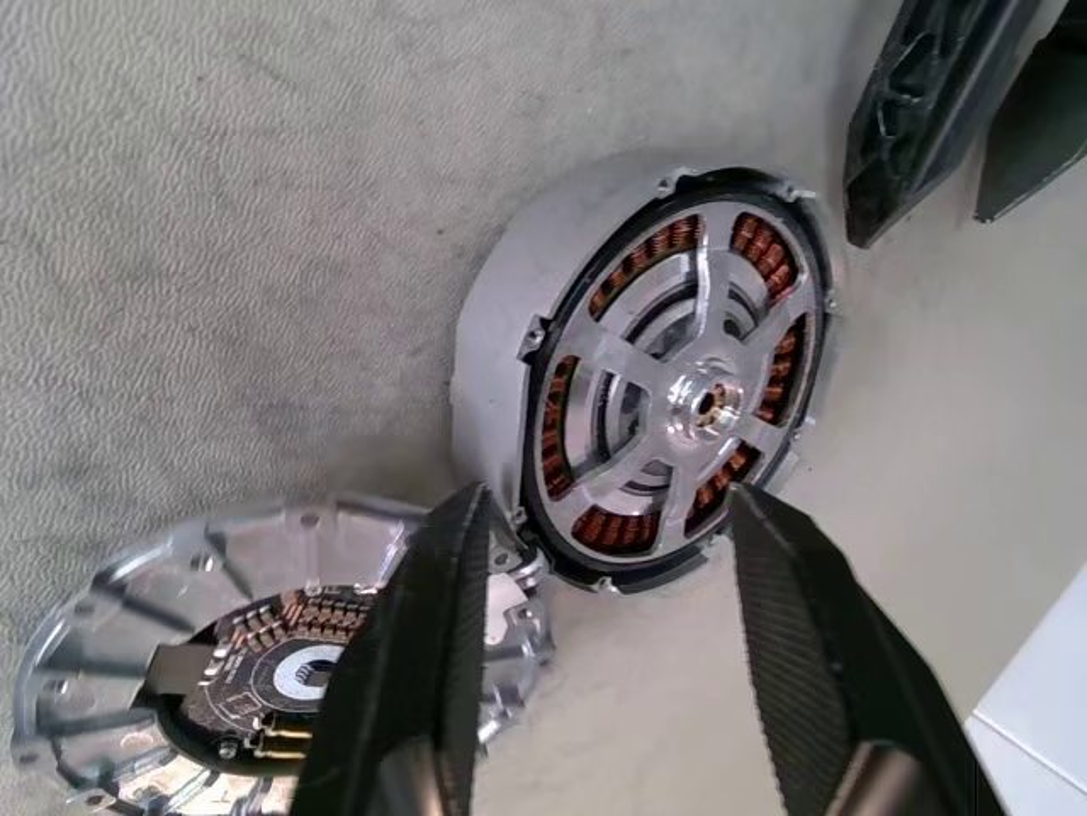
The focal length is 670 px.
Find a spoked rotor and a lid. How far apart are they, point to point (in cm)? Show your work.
Spoked rotor: at (680, 383), depth ≈ 13.3 cm
Lid: at (104, 680), depth ≈ 9.7 cm
Difference in the image plane ≈ 10.3 cm
Depth difference = 13.3 − 9.7 = 3.6 cm
Straight-line distance = √(difference in the image plane² + depth difference²) = √(10.3² + 3.6²) = 10.9 cm
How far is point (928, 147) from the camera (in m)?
0.143
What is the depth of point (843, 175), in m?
0.174
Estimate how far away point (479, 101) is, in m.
0.114
